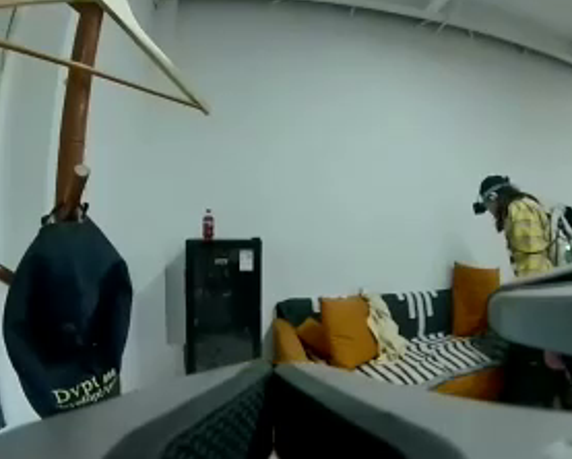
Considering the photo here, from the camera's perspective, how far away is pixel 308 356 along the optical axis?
1745mm

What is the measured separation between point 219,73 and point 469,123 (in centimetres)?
203.4

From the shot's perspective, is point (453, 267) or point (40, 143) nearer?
point (40, 143)

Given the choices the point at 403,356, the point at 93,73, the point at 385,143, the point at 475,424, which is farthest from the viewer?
the point at 385,143

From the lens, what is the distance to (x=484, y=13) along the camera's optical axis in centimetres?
226.1

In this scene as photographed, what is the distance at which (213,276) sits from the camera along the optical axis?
1.559 m

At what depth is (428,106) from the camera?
225.8 centimetres

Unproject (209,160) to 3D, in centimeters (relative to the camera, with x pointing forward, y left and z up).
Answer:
(195.5, 49.7, 45.2)

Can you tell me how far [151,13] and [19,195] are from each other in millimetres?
1743

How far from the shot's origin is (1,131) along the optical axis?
2.470ft

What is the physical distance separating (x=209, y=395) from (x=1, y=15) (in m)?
1.335

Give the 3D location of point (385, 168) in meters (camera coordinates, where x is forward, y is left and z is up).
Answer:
(2.176, -0.717, 0.433)

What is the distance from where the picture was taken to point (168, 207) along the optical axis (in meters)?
1.895

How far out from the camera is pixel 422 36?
2.278 meters

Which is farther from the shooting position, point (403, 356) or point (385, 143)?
point (385, 143)

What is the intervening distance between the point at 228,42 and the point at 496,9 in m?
2.466

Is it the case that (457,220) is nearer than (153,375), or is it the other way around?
(153,375)

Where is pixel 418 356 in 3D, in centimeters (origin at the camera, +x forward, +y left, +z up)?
(175.3, -79.6, -76.4)

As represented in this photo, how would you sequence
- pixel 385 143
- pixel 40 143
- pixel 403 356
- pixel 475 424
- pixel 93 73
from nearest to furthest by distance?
pixel 475 424 < pixel 93 73 < pixel 40 143 < pixel 403 356 < pixel 385 143

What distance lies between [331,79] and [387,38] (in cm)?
67.3

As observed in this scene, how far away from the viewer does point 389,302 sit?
2092mm

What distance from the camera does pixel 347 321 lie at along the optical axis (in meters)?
1.691

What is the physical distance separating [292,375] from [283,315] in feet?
6.290
